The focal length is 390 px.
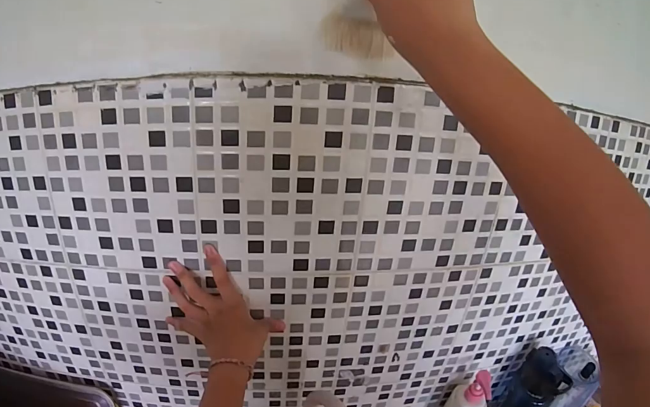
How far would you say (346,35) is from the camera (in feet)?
1.295

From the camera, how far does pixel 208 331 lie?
1.561ft

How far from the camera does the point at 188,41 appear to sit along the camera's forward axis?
37.9 cm

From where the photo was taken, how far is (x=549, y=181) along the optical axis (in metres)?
0.200

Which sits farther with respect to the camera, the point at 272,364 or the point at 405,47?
the point at 272,364

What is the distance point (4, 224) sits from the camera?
418 mm

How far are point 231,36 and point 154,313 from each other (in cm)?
39.2

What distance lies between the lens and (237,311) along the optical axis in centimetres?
48.6

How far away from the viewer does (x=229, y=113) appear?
40.7cm

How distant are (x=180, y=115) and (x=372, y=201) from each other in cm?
24.8

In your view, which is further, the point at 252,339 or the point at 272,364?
the point at 272,364

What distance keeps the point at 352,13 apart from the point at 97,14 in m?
0.287

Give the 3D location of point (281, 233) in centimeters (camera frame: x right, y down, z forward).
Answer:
(-5.4, 3.8, 47.9)

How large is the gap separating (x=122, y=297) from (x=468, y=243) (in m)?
0.499

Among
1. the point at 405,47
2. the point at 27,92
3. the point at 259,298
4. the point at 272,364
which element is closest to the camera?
the point at 405,47

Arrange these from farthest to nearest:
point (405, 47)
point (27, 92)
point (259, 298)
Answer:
point (259, 298), point (27, 92), point (405, 47)

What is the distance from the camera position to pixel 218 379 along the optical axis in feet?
1.310

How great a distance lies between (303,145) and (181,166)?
0.142m

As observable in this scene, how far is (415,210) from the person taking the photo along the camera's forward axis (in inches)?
19.27

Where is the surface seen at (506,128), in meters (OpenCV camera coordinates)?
(0.112, -0.045, 0.217)

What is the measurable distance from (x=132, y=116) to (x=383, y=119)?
0.285 m

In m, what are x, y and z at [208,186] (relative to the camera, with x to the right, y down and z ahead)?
(-0.135, -0.020, 0.437)
